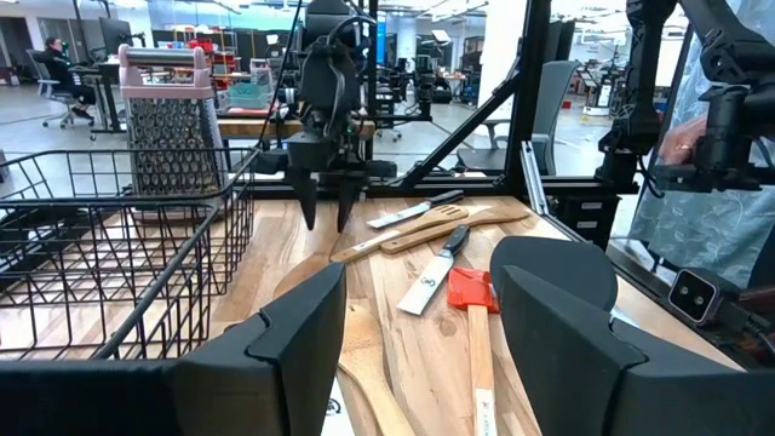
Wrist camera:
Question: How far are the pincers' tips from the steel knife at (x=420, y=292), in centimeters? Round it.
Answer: About 34 cm.

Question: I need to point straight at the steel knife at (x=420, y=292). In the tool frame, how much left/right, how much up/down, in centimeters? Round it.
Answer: Right: 2 cm and down: 17 cm.

